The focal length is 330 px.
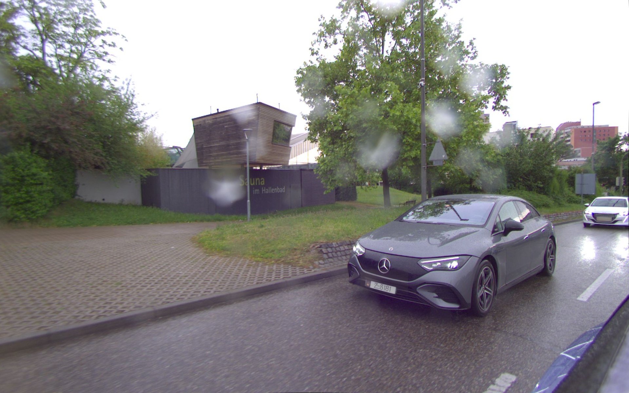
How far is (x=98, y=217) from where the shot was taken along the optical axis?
46.6 feet

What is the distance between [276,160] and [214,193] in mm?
4781

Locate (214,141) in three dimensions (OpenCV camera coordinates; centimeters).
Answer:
(-690, -353, 2329)

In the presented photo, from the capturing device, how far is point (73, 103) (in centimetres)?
1352

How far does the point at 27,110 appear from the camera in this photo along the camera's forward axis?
45.7 feet

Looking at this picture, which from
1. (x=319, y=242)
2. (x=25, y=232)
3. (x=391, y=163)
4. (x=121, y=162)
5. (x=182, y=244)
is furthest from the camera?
(x=391, y=163)

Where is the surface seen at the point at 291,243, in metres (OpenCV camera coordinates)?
(-0.42, 1.08, 7.26)

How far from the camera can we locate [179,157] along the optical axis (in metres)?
24.5

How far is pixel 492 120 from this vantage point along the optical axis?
12.6 meters

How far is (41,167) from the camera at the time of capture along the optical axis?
1226 centimetres

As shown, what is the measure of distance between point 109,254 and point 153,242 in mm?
1799

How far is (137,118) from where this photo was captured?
18.4m

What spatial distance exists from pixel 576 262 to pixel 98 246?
1122cm

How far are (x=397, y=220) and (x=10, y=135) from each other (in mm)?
13769

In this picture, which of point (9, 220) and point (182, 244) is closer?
point (182, 244)

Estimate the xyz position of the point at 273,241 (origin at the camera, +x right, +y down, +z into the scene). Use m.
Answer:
(-0.86, 1.10, 7.64)

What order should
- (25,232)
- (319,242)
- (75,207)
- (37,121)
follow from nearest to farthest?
(319,242), (25,232), (37,121), (75,207)

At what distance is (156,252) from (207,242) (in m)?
1.28

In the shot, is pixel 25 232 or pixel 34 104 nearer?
pixel 25 232

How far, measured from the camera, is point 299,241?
7233 millimetres

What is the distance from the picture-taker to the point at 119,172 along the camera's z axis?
17.5m

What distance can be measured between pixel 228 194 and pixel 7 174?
39.7 feet

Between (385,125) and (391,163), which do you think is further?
(391,163)
